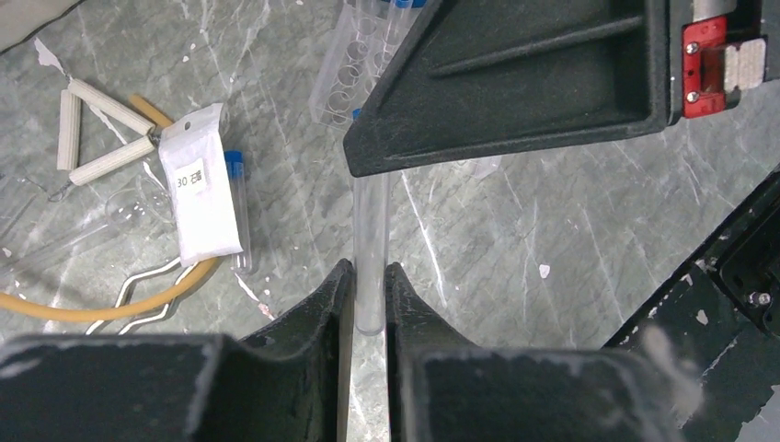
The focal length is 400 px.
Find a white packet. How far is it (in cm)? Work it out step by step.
Pixel: (190, 143)
Edge pixels: (188, 114), (208, 257)
Apparent size = √((208 − 188)² + (257 − 114)²) = 144 px
True size ≈ 9.5 cm
Depth = focal length × true size / apparent size = 400 × 9.5 / 144 = 26.4 cm
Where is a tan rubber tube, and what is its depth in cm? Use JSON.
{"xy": [25, 308], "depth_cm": 22.9}
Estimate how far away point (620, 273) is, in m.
0.307
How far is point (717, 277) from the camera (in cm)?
30.8
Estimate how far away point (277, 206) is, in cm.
28.1
